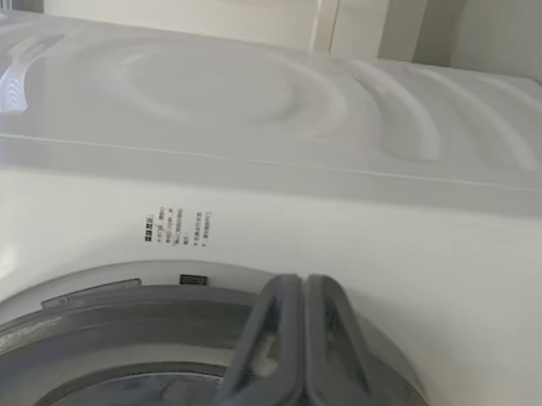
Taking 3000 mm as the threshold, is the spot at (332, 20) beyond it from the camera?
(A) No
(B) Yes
A
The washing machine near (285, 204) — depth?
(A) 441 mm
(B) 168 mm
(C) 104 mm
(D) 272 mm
A
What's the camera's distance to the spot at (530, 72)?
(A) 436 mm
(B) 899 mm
B
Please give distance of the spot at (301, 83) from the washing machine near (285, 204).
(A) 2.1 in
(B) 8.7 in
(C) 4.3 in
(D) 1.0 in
B
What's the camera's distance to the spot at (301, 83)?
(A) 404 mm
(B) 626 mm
B
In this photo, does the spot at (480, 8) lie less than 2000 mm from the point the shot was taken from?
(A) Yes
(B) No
A
